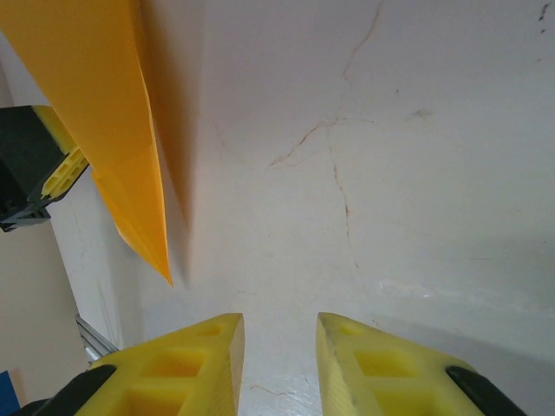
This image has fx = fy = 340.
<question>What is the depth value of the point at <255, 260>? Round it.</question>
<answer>7 in</answer>
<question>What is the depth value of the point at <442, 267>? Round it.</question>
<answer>4 in</answer>
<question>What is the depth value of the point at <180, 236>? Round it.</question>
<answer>10 in</answer>
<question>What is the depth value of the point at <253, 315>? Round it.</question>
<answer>8 in</answer>
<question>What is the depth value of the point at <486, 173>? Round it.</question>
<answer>4 in</answer>
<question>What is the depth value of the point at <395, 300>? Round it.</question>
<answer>5 in</answer>
